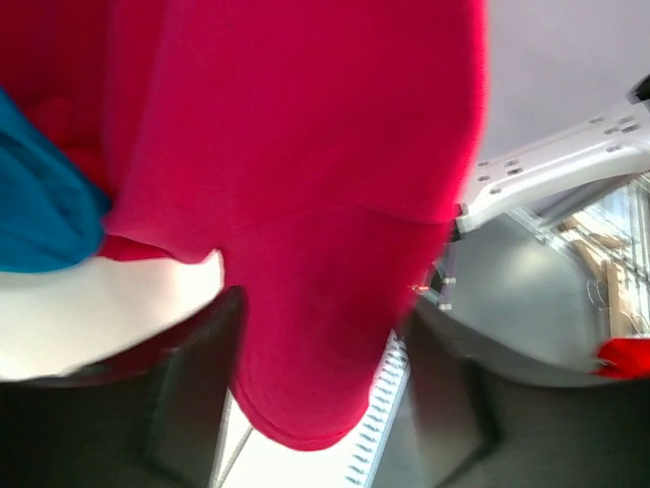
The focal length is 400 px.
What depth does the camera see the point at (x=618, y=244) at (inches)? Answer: Close to 31.1 in.
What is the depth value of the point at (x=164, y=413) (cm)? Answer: Looks like 7.3 cm.
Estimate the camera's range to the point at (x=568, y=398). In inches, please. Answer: Roughly 1.8 in from the viewpoint.
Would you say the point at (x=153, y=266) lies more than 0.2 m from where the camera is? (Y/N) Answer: Y
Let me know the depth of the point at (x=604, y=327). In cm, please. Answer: Maybe 65.9 cm.
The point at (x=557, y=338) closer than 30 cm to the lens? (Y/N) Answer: N
